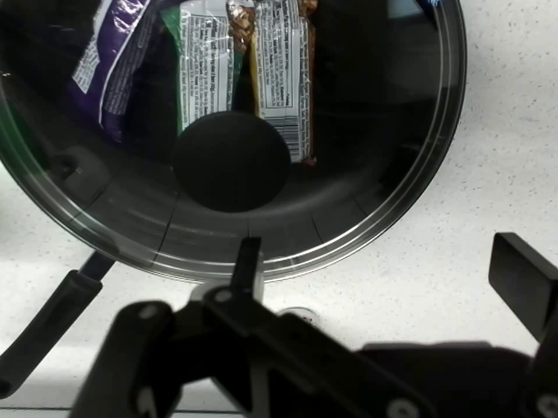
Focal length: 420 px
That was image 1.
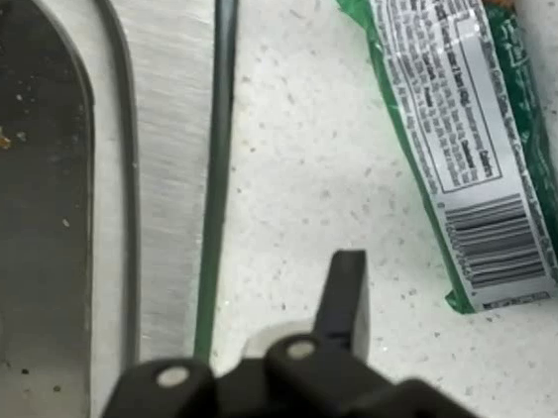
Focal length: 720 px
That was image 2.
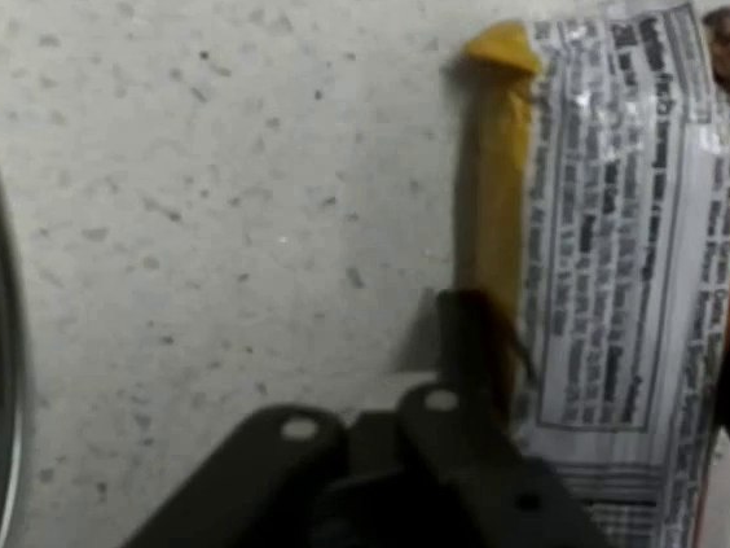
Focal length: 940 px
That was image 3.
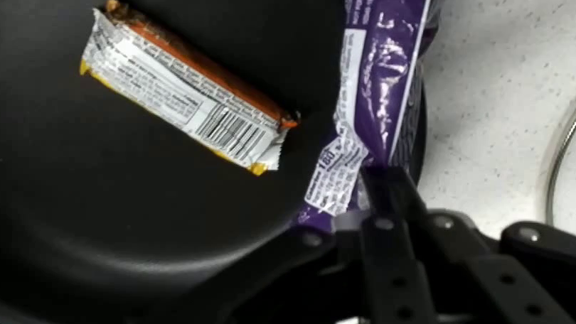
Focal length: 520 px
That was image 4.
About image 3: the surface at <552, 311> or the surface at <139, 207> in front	The surface at <552, 311>
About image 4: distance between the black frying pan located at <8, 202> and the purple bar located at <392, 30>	26.7 centimetres
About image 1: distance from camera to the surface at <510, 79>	31.6 centimetres
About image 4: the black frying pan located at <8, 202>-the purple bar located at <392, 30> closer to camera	The purple bar
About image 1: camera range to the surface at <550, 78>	31.7 centimetres
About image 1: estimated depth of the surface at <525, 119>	33.7 centimetres
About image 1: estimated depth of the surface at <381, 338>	50.5 centimetres
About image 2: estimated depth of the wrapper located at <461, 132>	21.0 centimetres
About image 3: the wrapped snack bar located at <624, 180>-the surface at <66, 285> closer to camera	The wrapped snack bar located at <624, 180>
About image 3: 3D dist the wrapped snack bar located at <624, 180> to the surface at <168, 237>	7.9 centimetres
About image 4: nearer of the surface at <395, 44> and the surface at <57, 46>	The surface at <395, 44>
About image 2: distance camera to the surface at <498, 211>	21.7 centimetres
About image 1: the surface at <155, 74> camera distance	29.2 centimetres
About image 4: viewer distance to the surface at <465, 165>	34.1 centimetres
